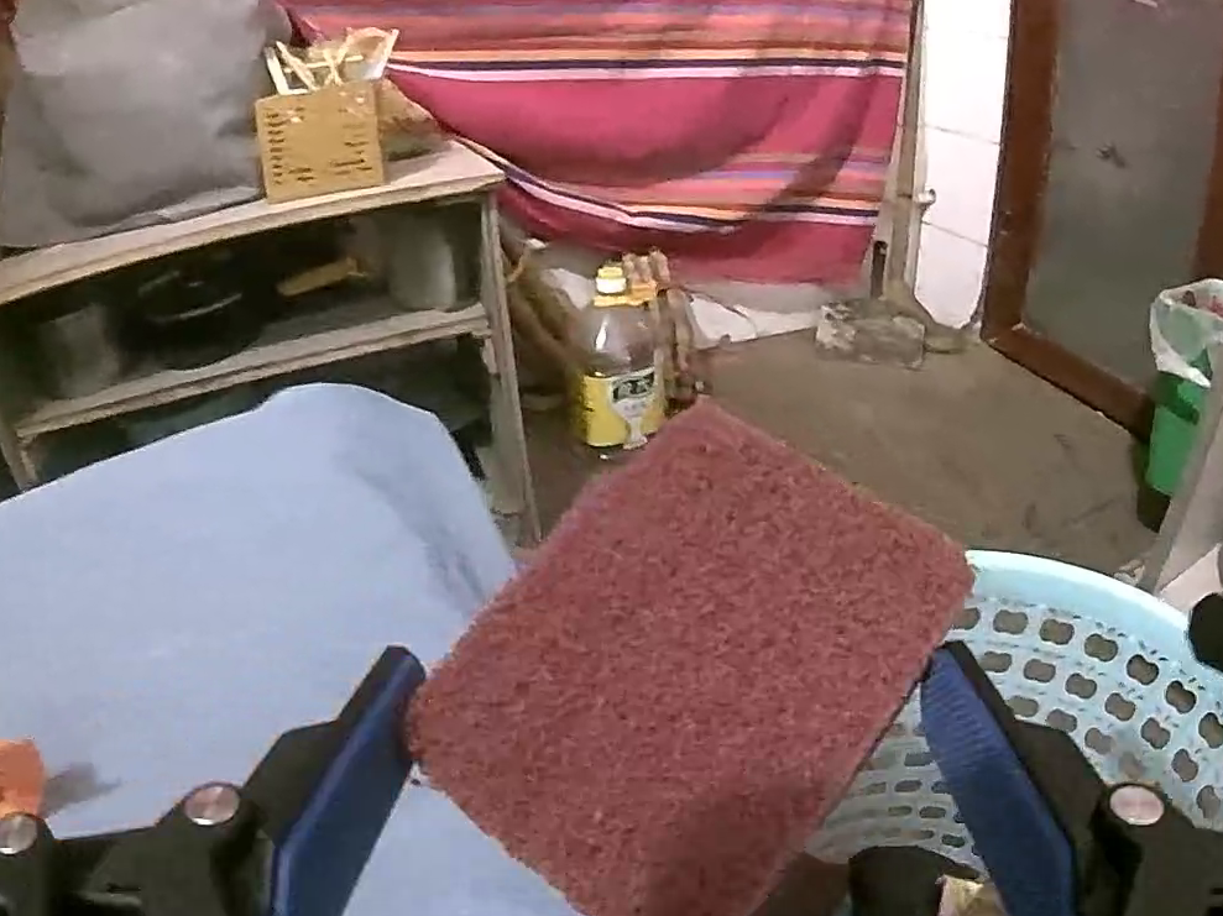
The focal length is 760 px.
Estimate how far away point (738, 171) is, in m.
1.434
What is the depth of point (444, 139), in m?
1.133
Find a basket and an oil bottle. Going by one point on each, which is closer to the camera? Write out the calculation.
Basket: pixel (1083, 655), depth ~ 30.6 cm
Oil bottle: pixel (616, 398), depth ~ 124.0 cm
Comparison: 30.6 < 124.0
Closer: basket
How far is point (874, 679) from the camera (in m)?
0.105
